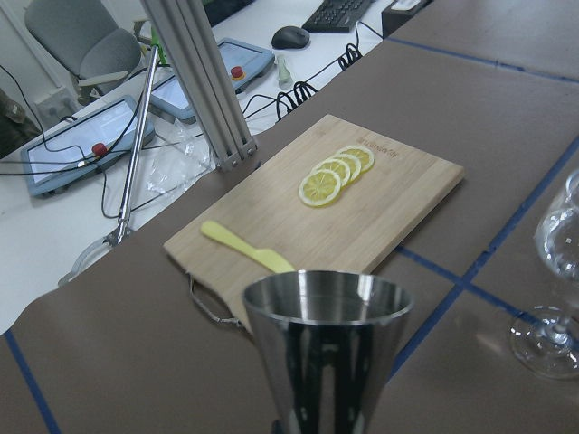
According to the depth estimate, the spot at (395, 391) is 0.389 m from the camera.
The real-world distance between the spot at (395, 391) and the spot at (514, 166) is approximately 0.327 m.
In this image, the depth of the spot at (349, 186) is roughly 0.554 m.
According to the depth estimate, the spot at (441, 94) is 0.665 m from the camera.
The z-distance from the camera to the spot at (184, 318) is 0.495 m.
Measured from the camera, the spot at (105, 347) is 0.493 m away.
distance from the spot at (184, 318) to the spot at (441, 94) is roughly 0.510 m
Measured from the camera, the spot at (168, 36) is 0.493 m away.
